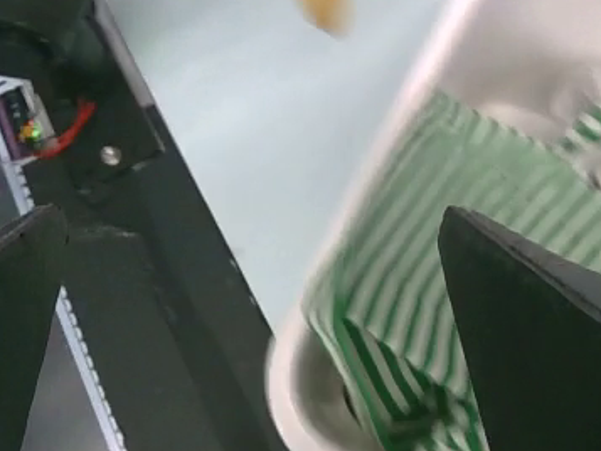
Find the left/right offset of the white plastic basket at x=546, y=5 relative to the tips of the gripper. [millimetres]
right by 157 millimeters

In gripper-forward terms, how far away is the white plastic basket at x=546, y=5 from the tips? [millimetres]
~197 millimeters

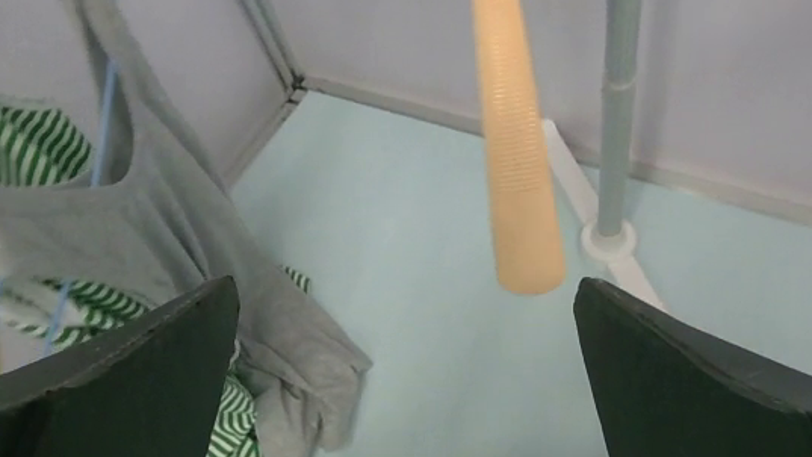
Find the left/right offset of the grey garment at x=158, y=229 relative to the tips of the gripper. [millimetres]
left by 194 millimeters

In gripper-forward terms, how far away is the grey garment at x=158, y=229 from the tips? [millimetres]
~204 millimeters

